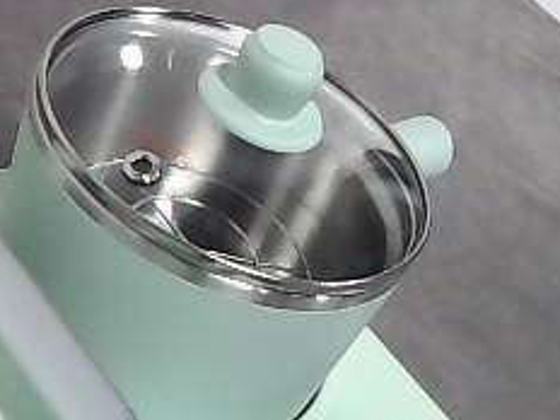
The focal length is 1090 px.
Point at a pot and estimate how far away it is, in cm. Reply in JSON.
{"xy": [216, 211], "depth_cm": 40.3}
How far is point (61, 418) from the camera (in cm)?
32.0
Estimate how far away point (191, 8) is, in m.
0.766
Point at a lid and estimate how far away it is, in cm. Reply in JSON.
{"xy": [206, 133], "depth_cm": 39.5}
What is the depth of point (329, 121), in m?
0.436
